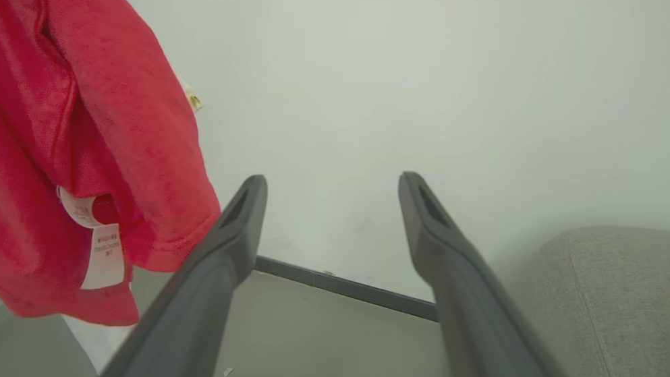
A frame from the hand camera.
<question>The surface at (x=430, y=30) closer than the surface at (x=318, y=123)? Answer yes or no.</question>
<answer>Yes.</answer>
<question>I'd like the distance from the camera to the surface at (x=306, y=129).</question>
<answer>54.5 centimetres.</answer>
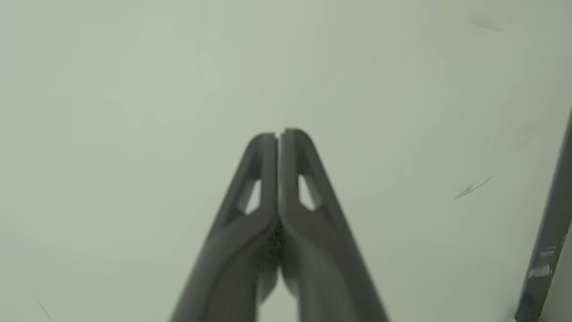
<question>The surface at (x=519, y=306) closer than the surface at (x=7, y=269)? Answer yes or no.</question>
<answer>No.</answer>
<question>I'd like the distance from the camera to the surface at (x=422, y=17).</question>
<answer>57.6 centimetres.</answer>
